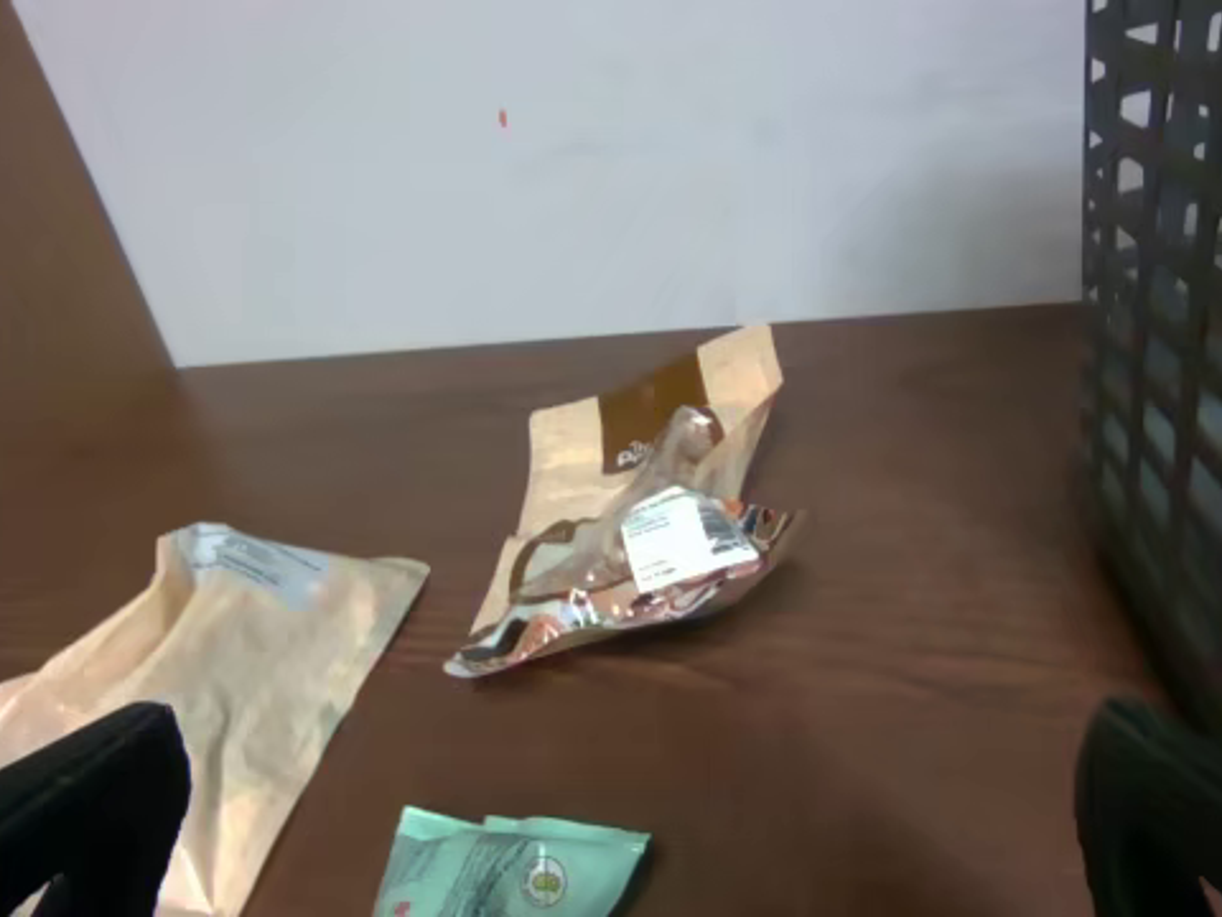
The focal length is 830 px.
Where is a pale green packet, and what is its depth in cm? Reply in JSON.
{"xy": [507, 867], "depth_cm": 23.2}
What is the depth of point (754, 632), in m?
0.348
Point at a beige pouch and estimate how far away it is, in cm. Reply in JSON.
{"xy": [248, 640], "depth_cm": 34.8}
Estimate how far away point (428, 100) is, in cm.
57.9
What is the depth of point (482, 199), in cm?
60.9
